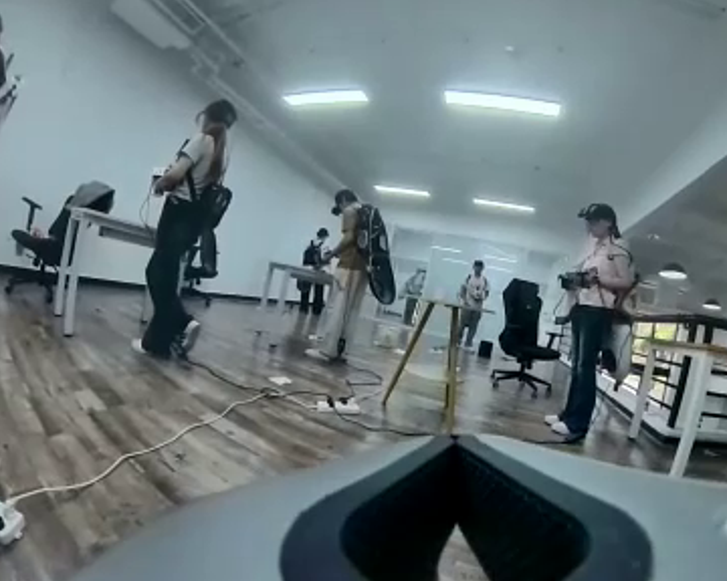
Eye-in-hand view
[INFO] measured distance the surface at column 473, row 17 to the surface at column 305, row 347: 3.46m.
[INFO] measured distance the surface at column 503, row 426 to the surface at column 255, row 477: 1.43m.
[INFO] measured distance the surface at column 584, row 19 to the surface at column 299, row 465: 3.53m.
